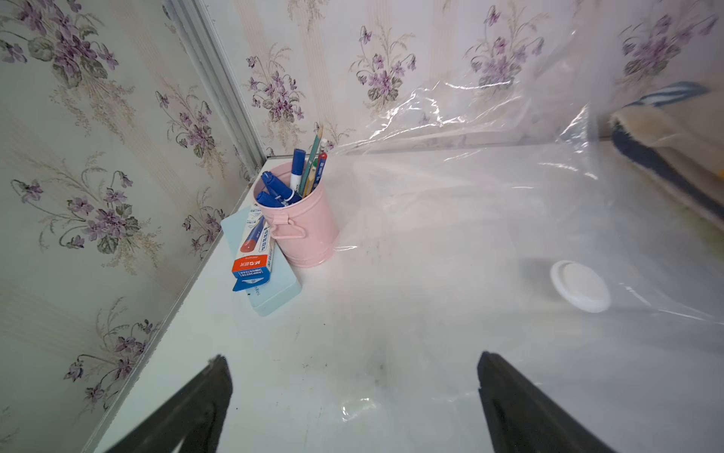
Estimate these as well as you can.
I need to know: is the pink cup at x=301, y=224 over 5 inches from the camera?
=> yep
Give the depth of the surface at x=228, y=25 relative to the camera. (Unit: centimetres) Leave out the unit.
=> 43.6
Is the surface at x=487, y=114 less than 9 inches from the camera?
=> nope
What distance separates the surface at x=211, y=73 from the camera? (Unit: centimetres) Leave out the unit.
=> 46.5
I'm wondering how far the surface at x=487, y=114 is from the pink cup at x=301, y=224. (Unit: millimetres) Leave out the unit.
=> 395
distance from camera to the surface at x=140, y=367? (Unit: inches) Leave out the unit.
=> 13.6
